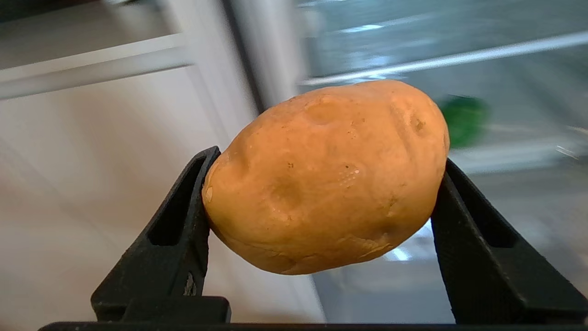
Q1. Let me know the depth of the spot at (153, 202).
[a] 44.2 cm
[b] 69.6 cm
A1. b

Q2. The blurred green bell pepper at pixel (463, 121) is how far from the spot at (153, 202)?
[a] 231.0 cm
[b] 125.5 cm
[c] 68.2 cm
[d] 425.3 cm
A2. c

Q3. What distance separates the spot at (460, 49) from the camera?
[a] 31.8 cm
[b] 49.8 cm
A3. b

